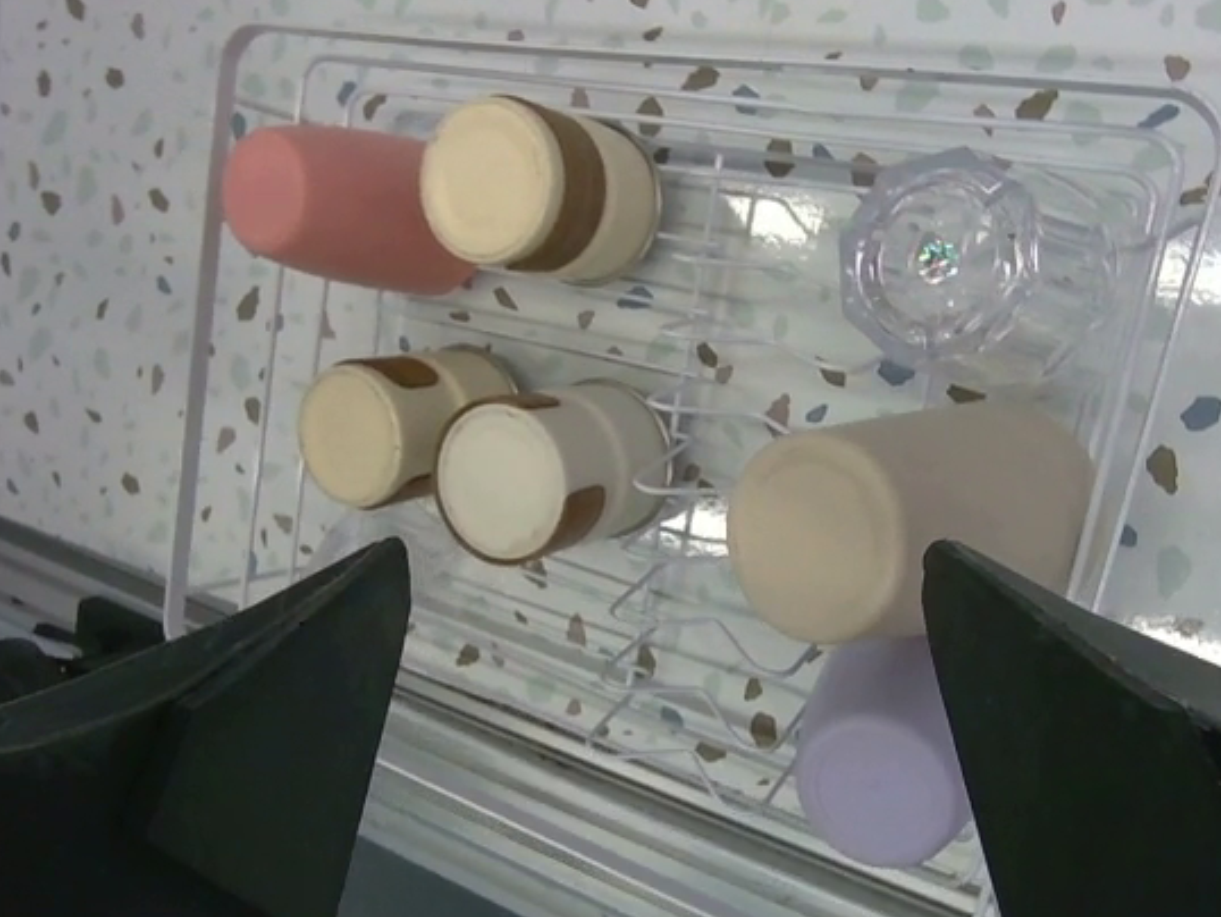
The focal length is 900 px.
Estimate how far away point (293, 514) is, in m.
0.556
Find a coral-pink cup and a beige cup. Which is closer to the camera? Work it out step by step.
Coral-pink cup: at (323, 200), depth ≈ 36.7 cm
Beige cup: at (838, 509), depth ≈ 24.4 cm
Depths: 24.4 < 36.7
Closer to the camera: beige cup
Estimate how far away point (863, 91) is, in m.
0.396
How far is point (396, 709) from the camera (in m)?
0.530
